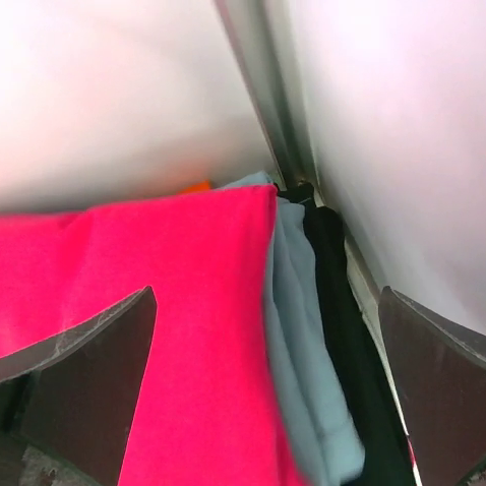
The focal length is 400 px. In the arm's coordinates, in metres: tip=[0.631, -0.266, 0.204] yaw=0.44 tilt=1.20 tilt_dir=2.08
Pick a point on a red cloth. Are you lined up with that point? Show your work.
Red cloth: pixel (27, 277)
Where the gripper would land if lowered vertically: (292, 327)
Error right in the image ≈ -0.164 m
Error up in the image ≈ 0.034 m
Image right, in the arm's axes = (cos(yaw), sin(yaw)) = (cos(0.44), sin(0.44)) = (0.905, 0.426)
Image up, in the arm's axes = (-sin(yaw), cos(yaw)) = (-0.426, 0.905)
Move = error right × image right + error up × image up = -0.164 × (0.905, 0.426) + 0.034 × (-0.426, 0.905) = (-0.163, -0.039) m
Target = tip + move = (0.631, -0.266) + (-0.163, -0.039) = (0.468, -0.305) m
Distance to move = √((-0.163)² + (-0.039)²) = 0.168 m
Lined up (within 0.02 m)? 0.168 ≥ 0.02, so no
